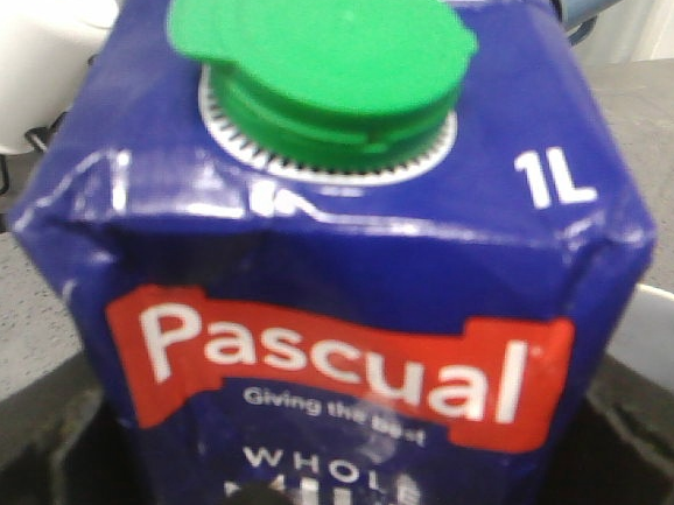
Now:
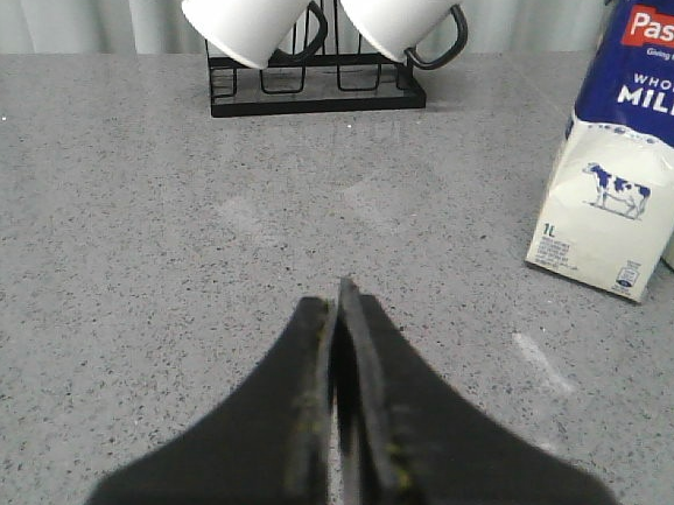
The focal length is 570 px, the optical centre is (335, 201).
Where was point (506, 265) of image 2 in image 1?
out of view
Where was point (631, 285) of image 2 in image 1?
out of view
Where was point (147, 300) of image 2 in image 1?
out of view
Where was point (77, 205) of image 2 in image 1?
out of view
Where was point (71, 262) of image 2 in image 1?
out of view
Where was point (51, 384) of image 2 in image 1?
out of view
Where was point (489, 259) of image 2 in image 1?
out of view
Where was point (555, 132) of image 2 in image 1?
hidden
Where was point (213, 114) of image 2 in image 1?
out of view
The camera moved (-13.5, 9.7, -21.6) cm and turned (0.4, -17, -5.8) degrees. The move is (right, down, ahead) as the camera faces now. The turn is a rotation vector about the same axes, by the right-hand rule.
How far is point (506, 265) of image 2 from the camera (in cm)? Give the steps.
In image 1: out of view, so can't triangulate
Estimated depth: about 39.8 cm
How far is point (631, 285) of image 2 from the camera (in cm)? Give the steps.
In image 1: out of view, so can't triangulate
Estimated depth: about 36.0 cm
